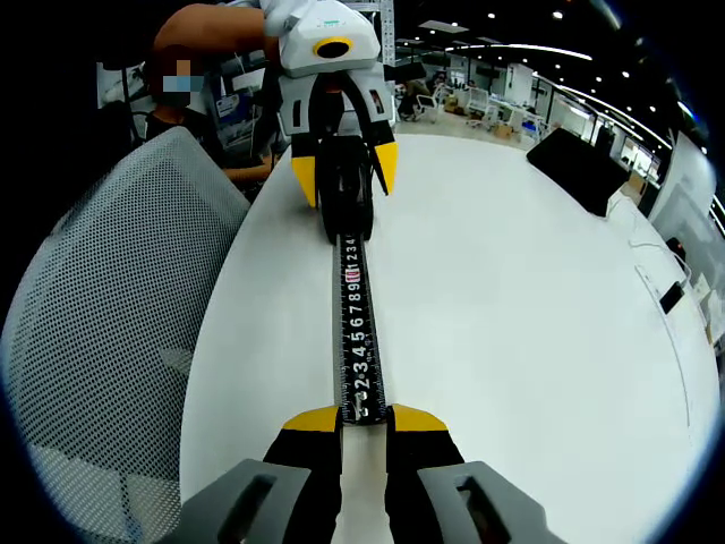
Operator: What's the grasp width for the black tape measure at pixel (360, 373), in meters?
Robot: 0.022
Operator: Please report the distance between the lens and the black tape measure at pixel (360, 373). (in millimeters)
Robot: 130
